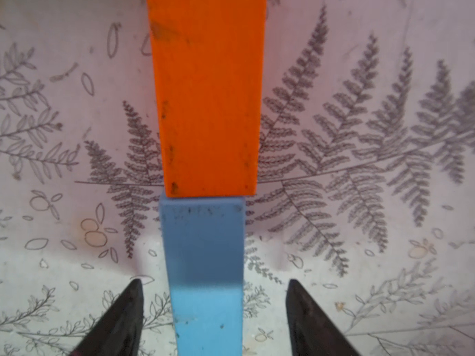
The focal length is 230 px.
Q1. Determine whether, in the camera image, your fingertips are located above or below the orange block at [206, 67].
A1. below

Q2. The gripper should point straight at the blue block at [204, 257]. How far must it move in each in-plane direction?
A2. left: 0.4 cm, up: 2.4 cm

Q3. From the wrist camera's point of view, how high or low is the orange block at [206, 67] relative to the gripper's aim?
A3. up: 8.1 cm

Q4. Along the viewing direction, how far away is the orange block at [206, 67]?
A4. around 5.8 cm

